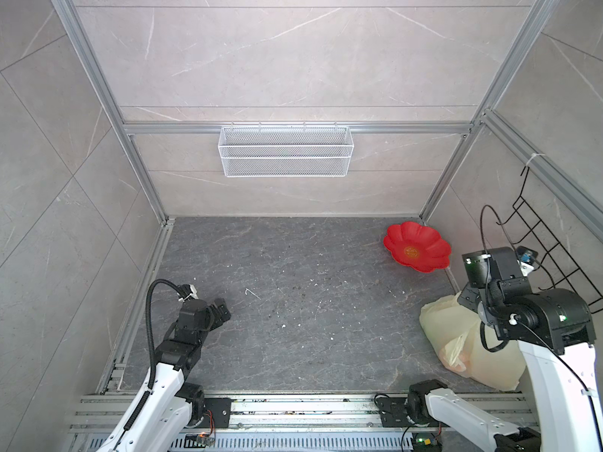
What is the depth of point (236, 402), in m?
0.781
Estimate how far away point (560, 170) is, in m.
0.670
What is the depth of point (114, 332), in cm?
90.8
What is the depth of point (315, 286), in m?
1.012
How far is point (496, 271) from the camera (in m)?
0.422
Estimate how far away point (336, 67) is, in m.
0.801
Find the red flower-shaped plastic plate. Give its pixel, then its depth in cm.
(420, 247), 112.4 cm
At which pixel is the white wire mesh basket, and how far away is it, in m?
(328, 154), 0.898 m
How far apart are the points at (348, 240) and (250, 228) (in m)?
0.420
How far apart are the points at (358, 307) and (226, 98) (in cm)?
82.1
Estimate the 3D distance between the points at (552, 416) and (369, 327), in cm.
55.5
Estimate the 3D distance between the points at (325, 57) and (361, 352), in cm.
88.3
